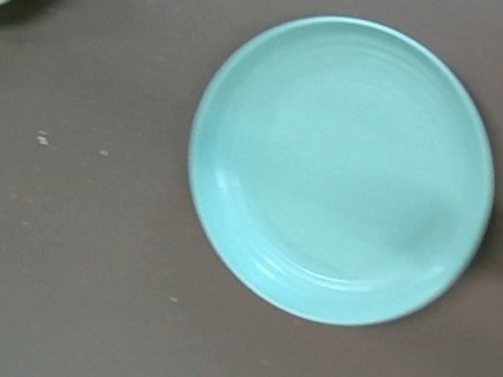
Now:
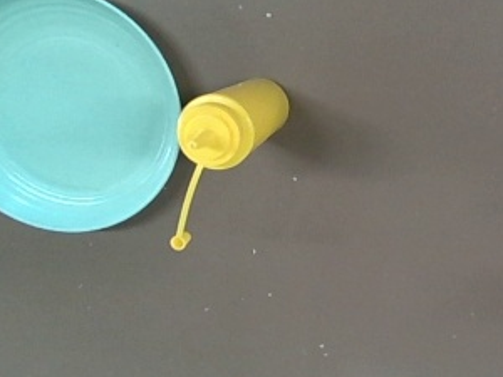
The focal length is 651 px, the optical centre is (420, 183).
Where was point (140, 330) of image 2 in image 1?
out of view
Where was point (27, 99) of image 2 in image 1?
[300, 141]
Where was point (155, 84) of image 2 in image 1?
[455, 179]
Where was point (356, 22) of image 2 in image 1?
out of view
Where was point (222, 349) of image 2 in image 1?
out of view
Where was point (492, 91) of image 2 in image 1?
out of view
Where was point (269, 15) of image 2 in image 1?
out of view
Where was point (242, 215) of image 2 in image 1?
[486, 363]
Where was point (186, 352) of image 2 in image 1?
out of view
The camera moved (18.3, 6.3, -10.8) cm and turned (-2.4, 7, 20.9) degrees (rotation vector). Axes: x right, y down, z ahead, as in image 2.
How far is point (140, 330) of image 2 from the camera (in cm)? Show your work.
Same point in image 1: out of view, so can't triangulate
Estimated depth: about 58.6 cm
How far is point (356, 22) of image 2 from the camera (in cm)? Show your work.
Same point in image 1: out of view, so can't triangulate
Estimated depth: about 51.9 cm
